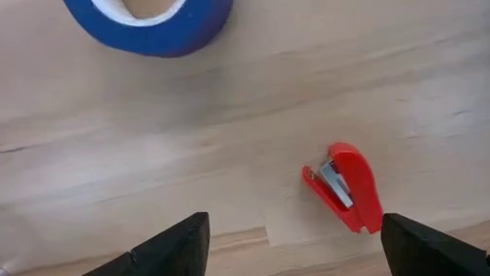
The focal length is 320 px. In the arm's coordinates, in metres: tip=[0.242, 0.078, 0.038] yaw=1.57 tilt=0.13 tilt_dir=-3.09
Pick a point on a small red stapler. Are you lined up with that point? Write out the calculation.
Small red stapler: pixel (346, 188)
Spot straight below the gripper: (288, 196)
Gap right in the picture ≈ 0.023 m
Gap up in the picture ≈ 0.009 m
Picture right, in the arm's axes = (cos(yaw), sin(yaw)) = (cos(1.57), sin(1.57)) = (0.001, 1.000)
Picture up, in the arm's axes = (-sin(yaw), cos(yaw)) = (-1.000, 0.001)
Move = gap right × picture right + gap up × picture up = 0.023 × (0.001, 1.000) + 0.009 × (-1.000, 0.001) = (-0.009, 0.023) m
Goal = tip + move = (0.242, 0.078) + (-0.009, 0.023) = (0.233, 0.101) m
Length of the move = √((-0.009)² + 0.023²) = 0.025 m
Lined up (within 0.02 m)? 0.025 ≥ 0.02, so no
